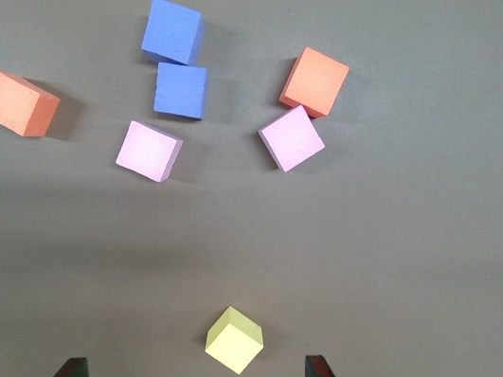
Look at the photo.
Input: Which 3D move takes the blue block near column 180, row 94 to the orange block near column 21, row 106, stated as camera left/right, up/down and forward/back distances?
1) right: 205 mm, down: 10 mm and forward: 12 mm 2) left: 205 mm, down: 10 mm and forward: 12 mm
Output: 2
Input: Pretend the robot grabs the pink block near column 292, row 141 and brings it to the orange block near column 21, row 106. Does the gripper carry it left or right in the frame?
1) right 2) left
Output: 2
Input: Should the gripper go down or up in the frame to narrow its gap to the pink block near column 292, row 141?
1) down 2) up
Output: 2
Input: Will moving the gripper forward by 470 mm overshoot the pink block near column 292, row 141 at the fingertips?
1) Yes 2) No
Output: 1
